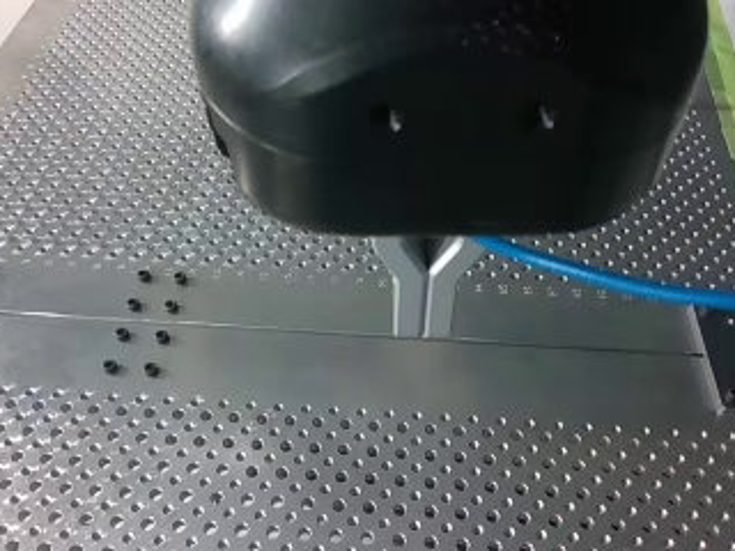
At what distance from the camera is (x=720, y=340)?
53.8cm

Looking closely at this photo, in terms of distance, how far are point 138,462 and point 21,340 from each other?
0.148 meters

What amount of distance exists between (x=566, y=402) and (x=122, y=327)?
1.121 feet

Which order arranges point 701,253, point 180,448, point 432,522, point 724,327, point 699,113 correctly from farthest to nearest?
point 699,113 > point 701,253 > point 724,327 > point 180,448 > point 432,522

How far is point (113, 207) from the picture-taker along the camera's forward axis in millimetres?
633

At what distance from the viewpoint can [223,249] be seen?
1.974 feet

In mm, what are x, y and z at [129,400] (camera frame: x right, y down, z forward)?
(-171, 90, 501)

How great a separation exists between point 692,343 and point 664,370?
38 mm

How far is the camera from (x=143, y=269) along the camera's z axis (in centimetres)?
58.2

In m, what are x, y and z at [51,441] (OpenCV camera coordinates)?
(-0.218, 0.115, 0.480)

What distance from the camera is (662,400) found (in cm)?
50.6

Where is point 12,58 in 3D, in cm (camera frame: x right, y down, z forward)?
(-39.5, -24.2, 79.0)

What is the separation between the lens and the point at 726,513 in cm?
44.9

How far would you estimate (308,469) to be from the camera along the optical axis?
1.535ft

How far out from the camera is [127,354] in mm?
528

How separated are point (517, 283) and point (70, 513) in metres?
0.373

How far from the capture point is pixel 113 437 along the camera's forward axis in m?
0.487

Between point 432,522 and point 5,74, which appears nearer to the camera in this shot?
point 432,522

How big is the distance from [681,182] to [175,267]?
471mm

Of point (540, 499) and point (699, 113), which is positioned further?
point (699, 113)

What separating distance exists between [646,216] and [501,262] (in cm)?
14.8

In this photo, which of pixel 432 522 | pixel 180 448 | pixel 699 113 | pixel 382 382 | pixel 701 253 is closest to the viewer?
pixel 432 522

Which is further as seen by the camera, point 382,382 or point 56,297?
point 56,297
